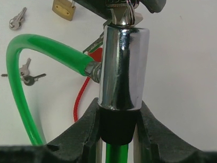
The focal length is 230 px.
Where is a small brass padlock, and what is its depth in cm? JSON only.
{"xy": [62, 6], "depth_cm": 36.9}
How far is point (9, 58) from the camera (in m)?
0.220
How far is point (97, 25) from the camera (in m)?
0.409
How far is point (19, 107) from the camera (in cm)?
26.5
